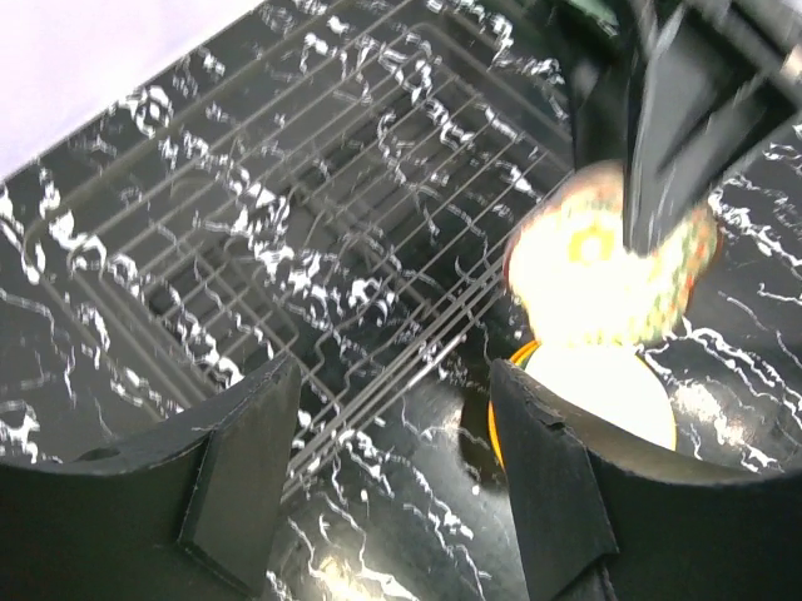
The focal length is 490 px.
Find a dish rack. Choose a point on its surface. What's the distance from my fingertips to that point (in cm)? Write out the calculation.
Where the fingertips would meet: pixel (396, 368), depth ≈ 14.9 cm
Dish rack: pixel (321, 212), depth ≈ 46.0 cm
Ahead = object depth - fingertip depth = 46.0 - 14.9 = 31.1 cm
Right of the fingertips ≈ -7.5 cm
Down from the fingertips ≈ -10.7 cm
Total distance = √(ahead² + right² + down²) = √(31.1² + (-7.5)² + (-10.7)²) = 33.7 cm
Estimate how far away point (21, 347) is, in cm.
41.3
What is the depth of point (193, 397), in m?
0.407
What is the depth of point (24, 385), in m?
0.405
